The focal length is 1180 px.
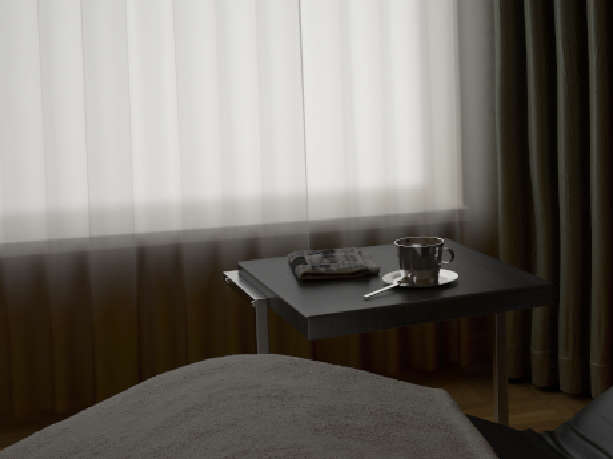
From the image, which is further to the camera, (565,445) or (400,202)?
(400,202)

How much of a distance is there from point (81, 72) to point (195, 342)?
0.77 meters

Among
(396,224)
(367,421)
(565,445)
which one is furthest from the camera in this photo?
(396,224)

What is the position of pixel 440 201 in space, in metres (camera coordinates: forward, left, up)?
(3.31, -0.38, 0.08)

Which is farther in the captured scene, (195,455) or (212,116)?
(212,116)

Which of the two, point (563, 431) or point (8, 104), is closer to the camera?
point (563, 431)

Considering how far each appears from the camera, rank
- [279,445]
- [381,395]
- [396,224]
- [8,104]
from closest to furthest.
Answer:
[279,445]
[381,395]
[8,104]
[396,224]

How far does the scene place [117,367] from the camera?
3221 millimetres

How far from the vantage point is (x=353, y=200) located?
3221mm

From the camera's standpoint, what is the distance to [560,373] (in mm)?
3165

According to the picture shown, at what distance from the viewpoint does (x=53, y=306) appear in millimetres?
3153

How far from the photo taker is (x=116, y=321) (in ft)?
10.5

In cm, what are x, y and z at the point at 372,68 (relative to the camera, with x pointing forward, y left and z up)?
(321, -18, 44)

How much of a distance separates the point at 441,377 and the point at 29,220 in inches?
47.7

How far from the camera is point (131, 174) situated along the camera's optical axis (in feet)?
10.3

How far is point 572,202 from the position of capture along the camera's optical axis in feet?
10.0

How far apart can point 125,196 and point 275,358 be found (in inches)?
51.8

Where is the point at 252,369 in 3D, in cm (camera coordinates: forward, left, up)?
(187, 8, -21)

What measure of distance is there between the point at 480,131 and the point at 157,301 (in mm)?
989

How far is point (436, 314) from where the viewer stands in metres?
2.20

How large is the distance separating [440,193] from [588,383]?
2.15 feet

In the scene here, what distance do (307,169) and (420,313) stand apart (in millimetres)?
1106

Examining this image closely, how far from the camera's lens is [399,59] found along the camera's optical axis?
126 inches
